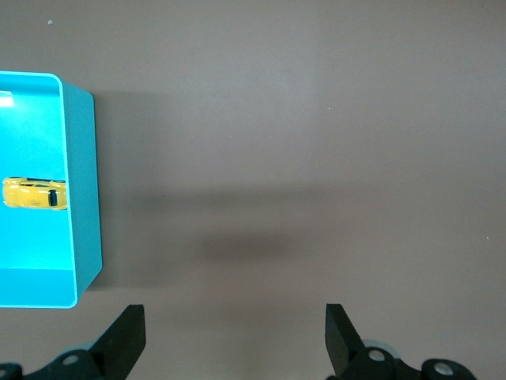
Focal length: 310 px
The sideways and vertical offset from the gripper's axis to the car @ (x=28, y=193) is 333 millimeters to the left and 36 millimeters up.
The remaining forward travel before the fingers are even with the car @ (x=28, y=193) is 298 millimeters.
